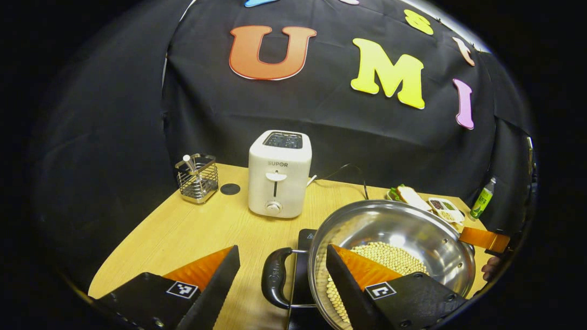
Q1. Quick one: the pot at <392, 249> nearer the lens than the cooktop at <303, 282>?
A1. No

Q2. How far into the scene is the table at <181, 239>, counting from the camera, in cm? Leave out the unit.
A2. 22.9

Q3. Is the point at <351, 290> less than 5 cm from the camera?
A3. No

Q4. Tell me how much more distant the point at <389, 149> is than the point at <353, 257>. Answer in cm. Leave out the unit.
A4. 48.1

